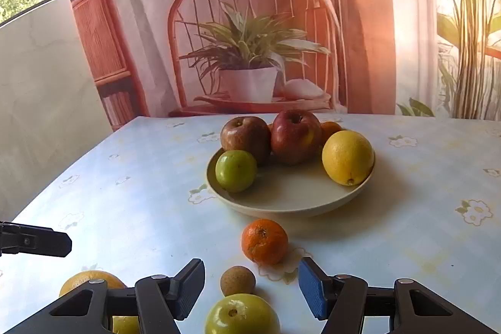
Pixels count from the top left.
Is it accurate to tell a viewer of this photo that the green apple sits on the left side of the lemon? -> Yes.
If you slide a card upward over the picture from the bottom, which of the lemon or the small brown fruit located at (238, 280) disappears later? -> The lemon.
To line the small brown fruit located at (238, 280) up vertically with the lemon in the picture, must the small brown fruit located at (238, 280) slide to the left? -> No.
In a re-render with exponential distance fog, which would show weaker contrast, the green apple or the lemon? -> The lemon.
